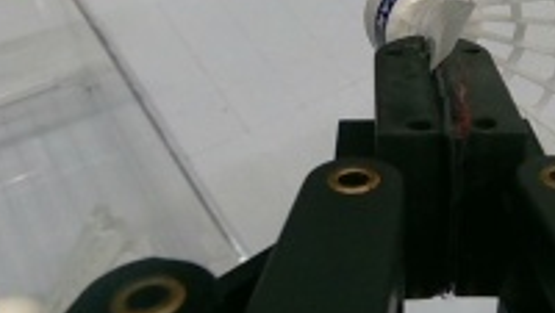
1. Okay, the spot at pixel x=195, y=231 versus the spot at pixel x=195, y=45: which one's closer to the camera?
spot at pixel x=195, y=231
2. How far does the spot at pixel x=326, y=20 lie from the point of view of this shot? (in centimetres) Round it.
33
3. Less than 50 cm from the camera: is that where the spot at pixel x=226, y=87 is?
Yes.
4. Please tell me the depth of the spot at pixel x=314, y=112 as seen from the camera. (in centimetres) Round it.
30
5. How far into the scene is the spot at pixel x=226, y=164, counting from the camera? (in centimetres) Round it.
28
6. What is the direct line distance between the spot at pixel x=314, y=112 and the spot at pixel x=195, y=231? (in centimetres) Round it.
8
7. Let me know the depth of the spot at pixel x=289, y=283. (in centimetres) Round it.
6
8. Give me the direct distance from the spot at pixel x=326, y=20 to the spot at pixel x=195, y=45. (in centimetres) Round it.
7
